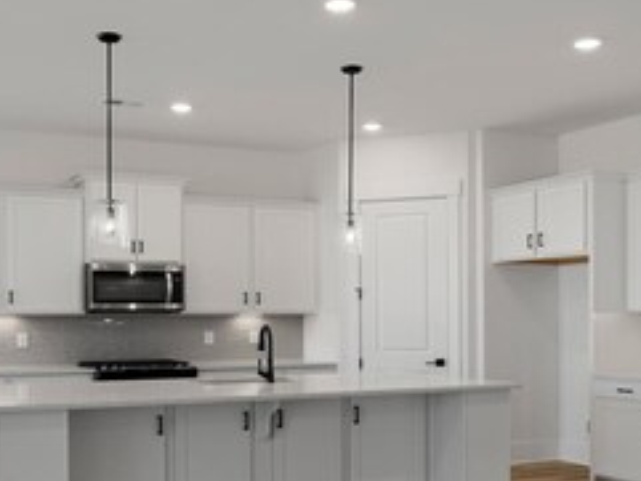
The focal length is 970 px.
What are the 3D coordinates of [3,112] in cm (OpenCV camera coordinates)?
(-234, -93, 719)

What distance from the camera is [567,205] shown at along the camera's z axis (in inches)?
287

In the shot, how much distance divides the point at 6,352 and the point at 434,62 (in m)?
4.03

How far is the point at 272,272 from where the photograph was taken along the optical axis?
8.31 m

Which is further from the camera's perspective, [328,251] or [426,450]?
[328,251]

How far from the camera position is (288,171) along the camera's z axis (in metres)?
8.88

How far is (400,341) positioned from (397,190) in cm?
126

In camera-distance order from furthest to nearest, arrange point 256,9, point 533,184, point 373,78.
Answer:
point 533,184 → point 373,78 → point 256,9

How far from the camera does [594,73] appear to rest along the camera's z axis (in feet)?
20.8

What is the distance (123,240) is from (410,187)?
7.89 ft

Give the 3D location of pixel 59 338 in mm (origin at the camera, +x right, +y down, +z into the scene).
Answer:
(-2114, 798, 7734)

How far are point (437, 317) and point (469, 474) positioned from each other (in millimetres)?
2579

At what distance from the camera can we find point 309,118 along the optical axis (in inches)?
295

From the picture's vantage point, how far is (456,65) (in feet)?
19.9

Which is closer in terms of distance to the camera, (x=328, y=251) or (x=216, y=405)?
(x=216, y=405)

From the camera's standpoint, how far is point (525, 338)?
26.1 ft

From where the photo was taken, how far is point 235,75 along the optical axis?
6245 millimetres

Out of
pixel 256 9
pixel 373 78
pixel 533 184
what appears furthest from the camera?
pixel 533 184

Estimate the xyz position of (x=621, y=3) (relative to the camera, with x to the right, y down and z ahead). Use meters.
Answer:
(1.48, -1.16, 5.01)

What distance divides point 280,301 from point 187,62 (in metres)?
2.94

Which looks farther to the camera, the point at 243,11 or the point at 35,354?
the point at 35,354

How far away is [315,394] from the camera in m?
5.06

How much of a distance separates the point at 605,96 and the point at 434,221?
172 centimetres
